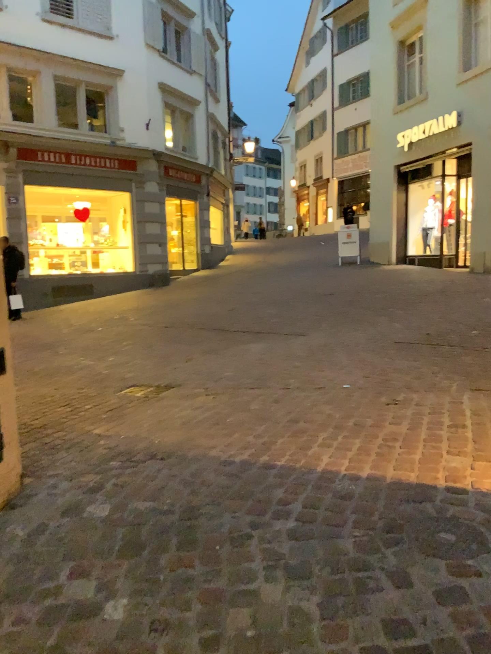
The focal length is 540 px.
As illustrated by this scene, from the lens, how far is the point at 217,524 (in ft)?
7.40

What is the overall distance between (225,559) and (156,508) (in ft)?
1.75

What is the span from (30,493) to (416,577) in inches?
72.0

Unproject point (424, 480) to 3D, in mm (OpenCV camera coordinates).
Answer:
(833, 743, 2512)

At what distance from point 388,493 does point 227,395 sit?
6.82 feet

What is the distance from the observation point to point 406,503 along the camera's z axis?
230cm

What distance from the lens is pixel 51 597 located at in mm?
1846

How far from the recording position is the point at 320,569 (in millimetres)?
1905

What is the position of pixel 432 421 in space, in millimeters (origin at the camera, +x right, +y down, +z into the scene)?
(1143, 620, 3305)

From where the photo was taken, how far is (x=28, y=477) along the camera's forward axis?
2.84m

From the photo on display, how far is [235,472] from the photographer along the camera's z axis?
2.77 m

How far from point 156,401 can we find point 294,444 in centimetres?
159

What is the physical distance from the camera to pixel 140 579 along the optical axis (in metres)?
1.92

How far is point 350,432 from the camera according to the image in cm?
324

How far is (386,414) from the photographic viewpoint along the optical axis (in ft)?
11.6

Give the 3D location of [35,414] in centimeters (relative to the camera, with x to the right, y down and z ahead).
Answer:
(-159, 72, 414)

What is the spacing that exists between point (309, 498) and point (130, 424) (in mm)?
1708
